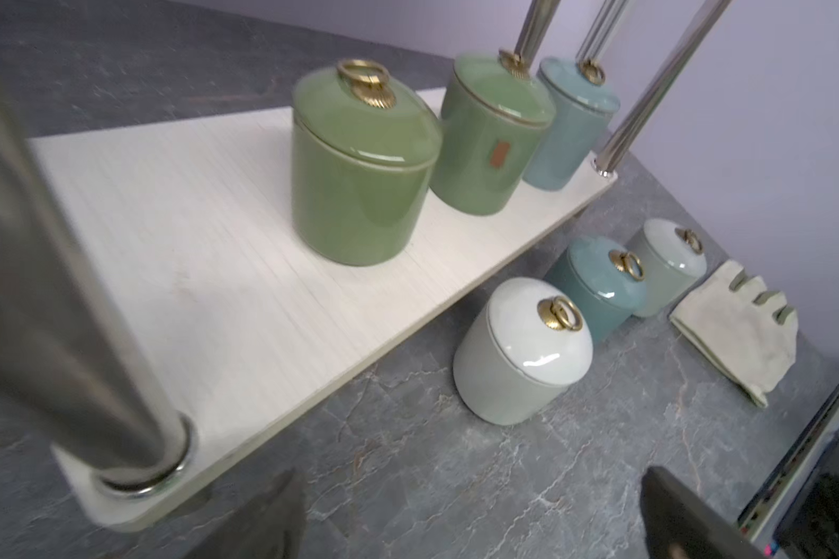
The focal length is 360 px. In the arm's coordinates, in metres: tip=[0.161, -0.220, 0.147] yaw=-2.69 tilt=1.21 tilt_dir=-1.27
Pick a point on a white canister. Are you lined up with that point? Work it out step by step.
White canister: at (525, 351)
Spot straight below the gripper: (369, 551)
Gap right in the image ≈ 0.059 m
Gap up in the image ≈ 0.083 m
Image right, in the arm's axes = (cos(yaw), sin(yaw)) = (cos(-2.69), sin(-2.69)) = (-0.900, -0.436)
Image up, in the arm's axes = (-sin(yaw), cos(yaw)) = (0.436, -0.900)
Move = gap right · image right + gap up · image up = 0.059 · (-0.900, -0.436) + 0.083 · (0.436, -0.900) = (-0.017, -0.100) m
Target = tip + move = (0.161, -0.220) + (-0.017, -0.100) = (0.144, -0.320) m
Length of the move = √((-0.017)² + (-0.100)²) = 0.101 m
Lined up (within 0.02 m)? 0.101 ≥ 0.02, so no
